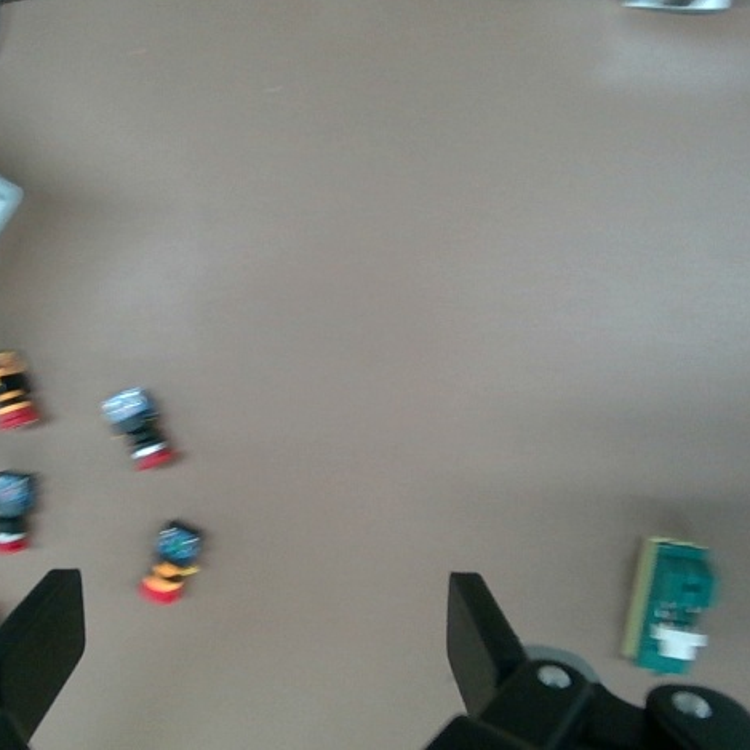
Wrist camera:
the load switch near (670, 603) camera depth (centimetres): 55.3
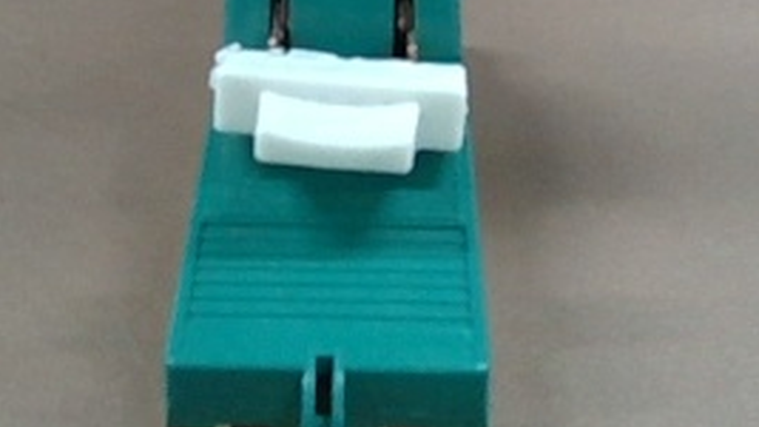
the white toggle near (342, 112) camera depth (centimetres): 16.5
